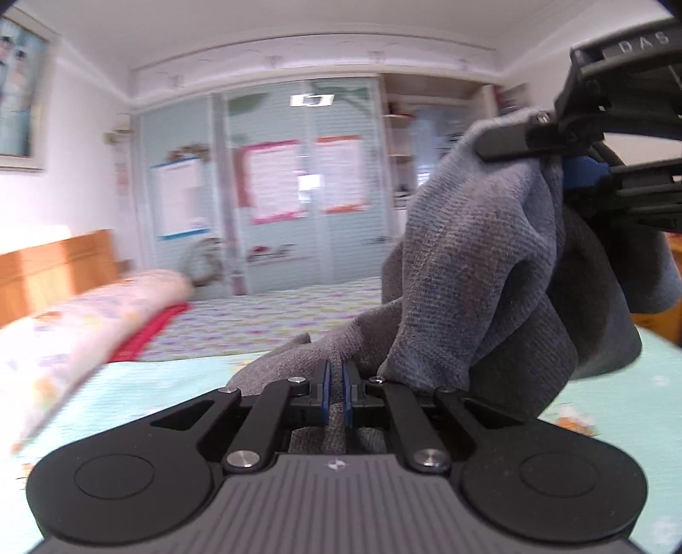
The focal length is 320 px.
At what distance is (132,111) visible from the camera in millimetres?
1913

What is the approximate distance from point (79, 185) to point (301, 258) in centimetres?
169.7

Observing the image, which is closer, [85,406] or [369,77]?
[85,406]

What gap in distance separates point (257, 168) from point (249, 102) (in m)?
0.554

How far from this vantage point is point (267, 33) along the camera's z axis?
186.4 cm

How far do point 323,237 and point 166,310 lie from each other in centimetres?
136.3

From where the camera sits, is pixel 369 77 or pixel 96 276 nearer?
pixel 96 276

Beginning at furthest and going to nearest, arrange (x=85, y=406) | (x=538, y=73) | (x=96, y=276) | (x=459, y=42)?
(x=459, y=42) → (x=538, y=73) → (x=96, y=276) → (x=85, y=406)

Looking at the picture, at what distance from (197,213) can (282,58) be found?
1.400 meters

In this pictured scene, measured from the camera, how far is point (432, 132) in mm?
2741

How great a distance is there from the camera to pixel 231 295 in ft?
7.947

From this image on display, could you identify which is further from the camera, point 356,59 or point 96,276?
point 356,59

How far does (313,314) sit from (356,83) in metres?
1.986

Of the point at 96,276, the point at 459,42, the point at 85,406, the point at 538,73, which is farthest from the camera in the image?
the point at 459,42

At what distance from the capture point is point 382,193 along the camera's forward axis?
2416mm

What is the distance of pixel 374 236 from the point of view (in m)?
2.477

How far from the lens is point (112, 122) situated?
1.653 meters

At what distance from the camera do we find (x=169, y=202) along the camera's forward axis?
218.1 cm

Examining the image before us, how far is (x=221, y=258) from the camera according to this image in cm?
234.9

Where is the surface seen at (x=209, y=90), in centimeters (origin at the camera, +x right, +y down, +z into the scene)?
(-98.2, -155.6, 198.0)

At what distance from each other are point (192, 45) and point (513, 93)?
279.0 centimetres

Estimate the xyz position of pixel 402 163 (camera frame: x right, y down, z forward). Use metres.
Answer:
(0.581, -1.104, 2.573)

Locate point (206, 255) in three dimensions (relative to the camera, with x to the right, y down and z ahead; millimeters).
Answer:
(-998, -268, 2329)
